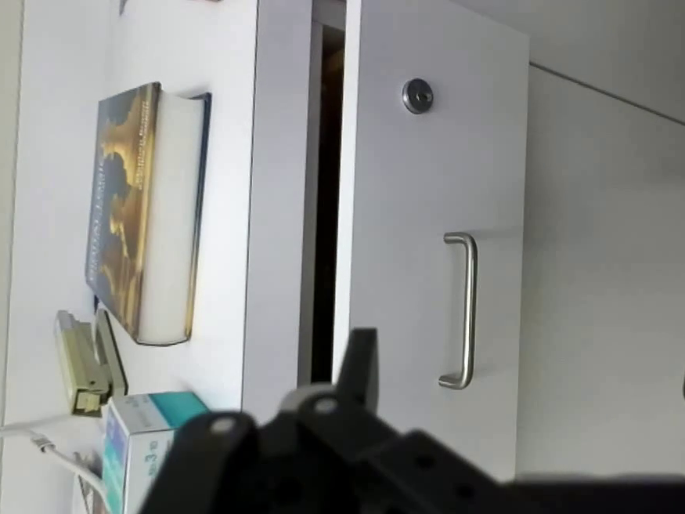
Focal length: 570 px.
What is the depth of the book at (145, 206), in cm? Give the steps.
Physical size ≈ 19.5 cm
Edges: (135, 340), (156, 82)
Apparent size = √((156 - 135)² + (340 - 82)²) = 259 px
Depth = focal length · physical size / apparent size = 570 · 19.5 / 259 = 42.9 cm
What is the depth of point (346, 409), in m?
0.114
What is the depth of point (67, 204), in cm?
80.9
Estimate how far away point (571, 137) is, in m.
0.580
